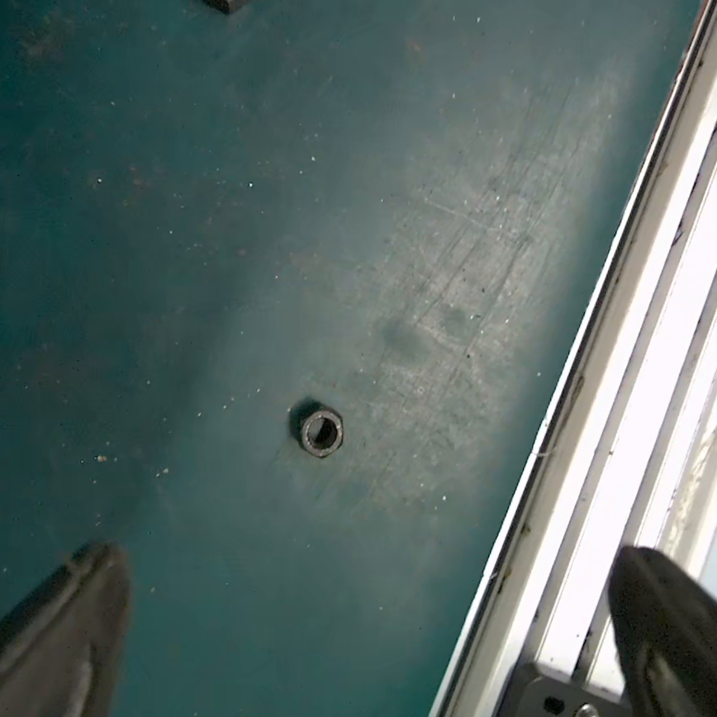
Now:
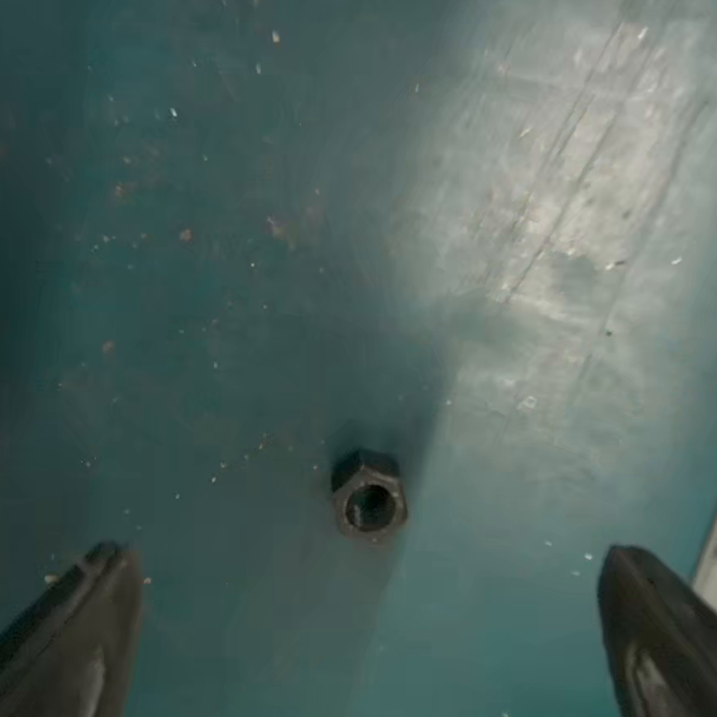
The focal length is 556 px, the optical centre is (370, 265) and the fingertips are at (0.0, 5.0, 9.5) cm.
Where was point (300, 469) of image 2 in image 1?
[280, 409]
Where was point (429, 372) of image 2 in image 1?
[365, 361]
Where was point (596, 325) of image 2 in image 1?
[461, 350]
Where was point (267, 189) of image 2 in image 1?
[293, 237]
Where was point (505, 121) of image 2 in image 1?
[425, 227]
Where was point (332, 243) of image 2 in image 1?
[323, 274]
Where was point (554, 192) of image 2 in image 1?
[446, 270]
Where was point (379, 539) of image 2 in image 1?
[324, 456]
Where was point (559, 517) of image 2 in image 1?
[429, 468]
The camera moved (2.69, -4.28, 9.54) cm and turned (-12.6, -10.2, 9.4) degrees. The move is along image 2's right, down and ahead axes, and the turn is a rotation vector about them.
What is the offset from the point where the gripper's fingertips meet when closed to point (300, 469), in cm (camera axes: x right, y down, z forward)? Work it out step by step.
Same point in image 1: (280, 409)
Lens distortion: small
With the camera's turn undone = (280, 409) rotated by (12.6, 10.2, -9.4) degrees = (395, 287)
Parallax in y = 287 − 469 = -182 px
Pixels from centre = 287 − 265 = 22 px
Depth = (focal length × move down − pixels from centre × move ahead) / parallax = (556 × (-4.28) − 22 × 9.54) / (-182) = (-2379.68 − 209.88) / (-182) = -2589.56 / (-182) = 14.2 cm
Right of the camera ≈ -1.8 cm
Down from the camera ≈ 4.9 cm
Offset = (right, down, depth) − fingertips = (-1.8, 4.9, 14.2) − (0.0, 5.0, 9.5) = (-1.8, -0.1, 4.7) cm
Is that point where the fingertips would close? no
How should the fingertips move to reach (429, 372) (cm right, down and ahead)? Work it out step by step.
Same point in image 1: (365, 361)
Lens distortion: small
With the camera's turn undone = (365, 361) rotated by (12.6, 10.2, -9.4) degrees = (470, 230)
Parallax in y = 230 − 372 = -142 px
Pixels from centre = 230 − 265 = -35 px
Depth = (focal length × move down − pixels from centre × move ahead) / parallax = (556 × (-4.28) − (-35) × 9.54) / (-142) = (-2379.68 − (-333.9)) / (-142) = -2045.78 / (-142) = 14.4 cm
Right of the camera ≈ 1.5 cm
Down from the camera ≈ 2.6 cm
Offset = (right, down, depth) − fingertips = (1.5, 2.6, 14.4) − (0.0, 5.0, 9.5) = (1.5, -2.4, 4.9) cm
Is that point where the fingertips would close? no
